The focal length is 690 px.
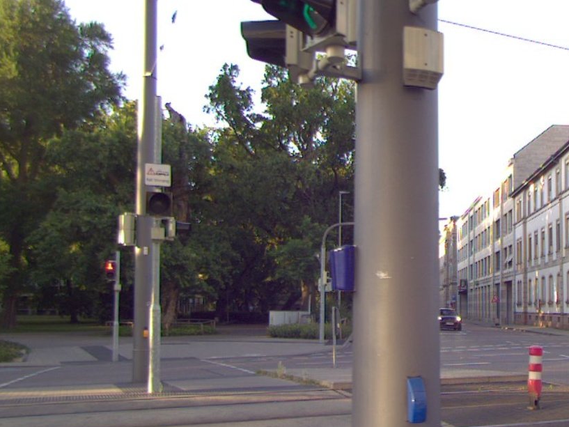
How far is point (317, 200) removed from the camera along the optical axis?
4618 cm

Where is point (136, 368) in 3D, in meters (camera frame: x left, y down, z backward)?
(2.79, 2.90, -13.97)

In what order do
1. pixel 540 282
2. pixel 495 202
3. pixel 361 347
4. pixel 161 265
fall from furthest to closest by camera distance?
pixel 495 202, pixel 540 282, pixel 161 265, pixel 361 347

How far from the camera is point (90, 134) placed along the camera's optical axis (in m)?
41.7

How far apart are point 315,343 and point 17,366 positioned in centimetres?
1128

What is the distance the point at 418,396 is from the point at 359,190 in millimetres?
7176

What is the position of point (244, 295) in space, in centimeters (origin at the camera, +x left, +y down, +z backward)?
(441, 926, -8217)

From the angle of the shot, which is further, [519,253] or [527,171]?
[519,253]

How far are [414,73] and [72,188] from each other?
3841 centimetres

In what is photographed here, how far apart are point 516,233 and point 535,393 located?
56.0 m

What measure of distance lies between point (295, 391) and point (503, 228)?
62.3 metres

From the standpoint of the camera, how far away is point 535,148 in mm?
65471

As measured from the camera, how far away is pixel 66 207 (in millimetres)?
38811

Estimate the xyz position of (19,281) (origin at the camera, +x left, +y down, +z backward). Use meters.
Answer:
(16.88, 4.44, -49.10)

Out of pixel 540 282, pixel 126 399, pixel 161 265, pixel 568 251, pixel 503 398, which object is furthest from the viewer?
pixel 540 282

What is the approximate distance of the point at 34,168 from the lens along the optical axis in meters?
49.4

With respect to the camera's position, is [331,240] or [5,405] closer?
[331,240]

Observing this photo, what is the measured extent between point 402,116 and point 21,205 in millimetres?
47315

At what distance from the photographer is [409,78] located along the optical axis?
297 centimetres

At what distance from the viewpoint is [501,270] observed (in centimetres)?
6883

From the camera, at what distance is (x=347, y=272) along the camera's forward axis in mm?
3057

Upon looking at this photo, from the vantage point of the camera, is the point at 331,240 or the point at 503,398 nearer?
the point at 331,240

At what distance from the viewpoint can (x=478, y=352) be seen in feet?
62.7
